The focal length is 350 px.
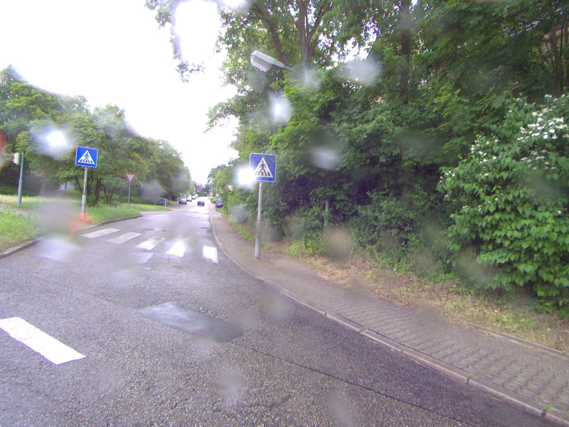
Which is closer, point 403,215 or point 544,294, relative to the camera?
point 544,294

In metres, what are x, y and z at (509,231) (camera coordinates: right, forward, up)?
(3.69, 5.58, -0.28)

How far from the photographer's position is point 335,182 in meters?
11.2

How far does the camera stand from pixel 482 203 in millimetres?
6237

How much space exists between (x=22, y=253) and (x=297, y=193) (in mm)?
7740

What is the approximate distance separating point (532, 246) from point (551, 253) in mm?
266

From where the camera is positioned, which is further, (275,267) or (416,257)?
(275,267)

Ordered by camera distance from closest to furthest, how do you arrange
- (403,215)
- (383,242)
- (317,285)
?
(317,285) → (403,215) → (383,242)

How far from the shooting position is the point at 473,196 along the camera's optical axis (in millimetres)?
6371

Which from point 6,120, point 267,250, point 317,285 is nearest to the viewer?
point 317,285

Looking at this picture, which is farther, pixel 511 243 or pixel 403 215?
pixel 403 215

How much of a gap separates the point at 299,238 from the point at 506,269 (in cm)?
723

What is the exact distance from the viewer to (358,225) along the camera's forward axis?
10.4 meters

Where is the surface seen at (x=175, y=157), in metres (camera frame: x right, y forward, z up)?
(-21.76, 71.50, 10.67)

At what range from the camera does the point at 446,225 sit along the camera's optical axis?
8067 mm

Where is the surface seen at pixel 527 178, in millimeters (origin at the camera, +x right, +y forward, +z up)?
(3782, 5301, 521)

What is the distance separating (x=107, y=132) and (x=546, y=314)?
2051 cm

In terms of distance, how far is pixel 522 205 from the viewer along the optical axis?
5.47 meters

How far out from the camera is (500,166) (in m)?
5.68

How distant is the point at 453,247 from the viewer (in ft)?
21.7

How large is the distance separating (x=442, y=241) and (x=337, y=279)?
259cm

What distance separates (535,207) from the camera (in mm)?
5404

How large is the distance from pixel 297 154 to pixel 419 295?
4.73 metres
